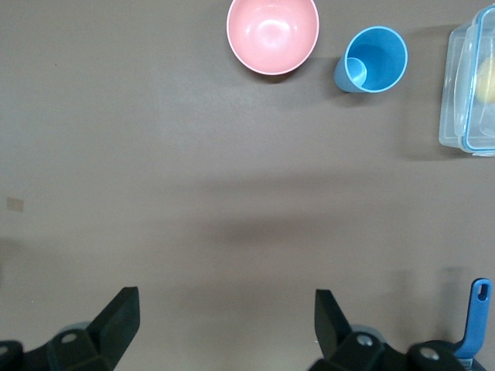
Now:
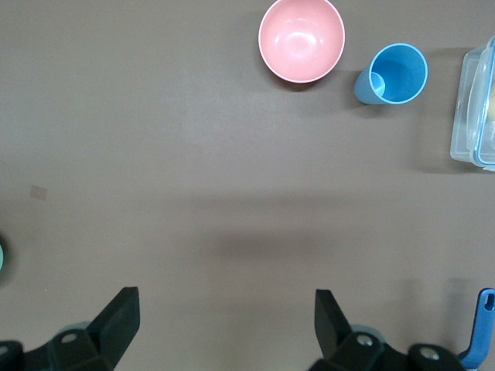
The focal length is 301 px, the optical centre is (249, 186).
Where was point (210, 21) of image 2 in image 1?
[177, 14]
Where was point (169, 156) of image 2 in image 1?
[146, 159]
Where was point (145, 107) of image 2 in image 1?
[117, 109]
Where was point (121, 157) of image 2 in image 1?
[96, 163]
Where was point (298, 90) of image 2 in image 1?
[275, 82]
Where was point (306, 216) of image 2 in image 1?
[292, 213]
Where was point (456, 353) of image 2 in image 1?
[452, 342]
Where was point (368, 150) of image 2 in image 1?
[352, 140]
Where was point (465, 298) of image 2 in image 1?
[460, 287]
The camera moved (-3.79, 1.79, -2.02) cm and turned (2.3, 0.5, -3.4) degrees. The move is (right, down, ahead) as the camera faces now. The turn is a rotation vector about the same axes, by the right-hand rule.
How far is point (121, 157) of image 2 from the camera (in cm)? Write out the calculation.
Match in image 1: (96, 163)
Lens distortion: small
Corrected for the turn = (96, 163) rotated by (-2.3, -0.5, 3.4) degrees = (94, 166)
Disparity in x = 94 - 121 = -27 px
Pixels from centre = 94 - 249 = -155 px
Depth = (focal length × move right - pixels from centre × move ahead) / disparity = (301 × (-3.79) - (-155) × (-2.02)) / (-27) = (-1140.79 - 313.1) / (-27) = -1453.89 / (-27) = 53.8 cm
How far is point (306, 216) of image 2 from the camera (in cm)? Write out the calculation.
Match in image 1: (292, 213)
Lens distortion: small
Corrected for the turn = (292, 213) rotated by (-2.3, -0.5, 3.4) degrees = (287, 228)
Disparity in x = 287 - 306 = -19 px
Pixels from centre = 287 - 249 = 38 px
Depth = (focal length × move right - pixels from centre × move ahead) / disparity = (301 × (-3.79) - 38 × (-2.02)) / (-19) = (-1140.79 - (-76.76)) / (-19) = -1064.03 / (-19) = 56.0 cm
